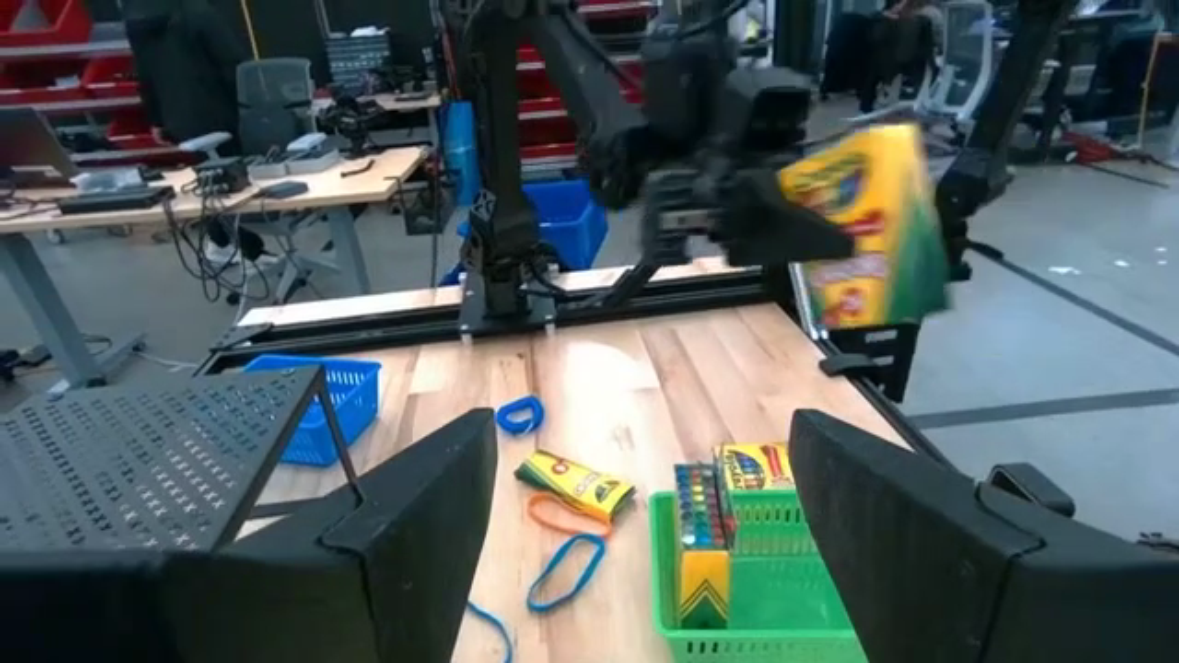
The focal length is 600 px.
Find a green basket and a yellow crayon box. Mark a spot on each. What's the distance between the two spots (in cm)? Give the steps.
Green basket: pixel (804, 610), depth ≈ 39.5 cm
Yellow crayon box: pixel (861, 183), depth ≈ 29.8 cm
Gap in the image plane ≈ 26.0 cm
Depth gap = 39.5 - 29.8 = 9.7 cm
Total distance = √(gap in the image plane² + depth gap²) = √(26.0² + 9.7²) = 27.8 cm
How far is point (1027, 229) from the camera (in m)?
3.18
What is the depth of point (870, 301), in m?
0.31
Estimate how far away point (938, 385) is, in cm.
201.6
